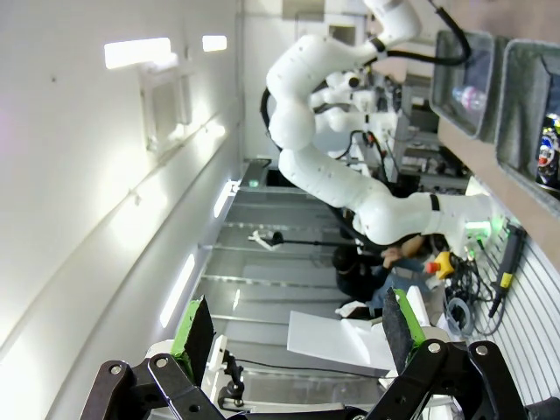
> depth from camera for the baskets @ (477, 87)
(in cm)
60.6 centimeters.
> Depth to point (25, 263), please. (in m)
1.301 meters.
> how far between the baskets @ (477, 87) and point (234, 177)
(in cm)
495.9 centimeters.
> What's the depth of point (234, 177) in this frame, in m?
5.398 meters.
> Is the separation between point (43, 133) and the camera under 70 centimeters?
No.
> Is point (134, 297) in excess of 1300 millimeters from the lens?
Yes.
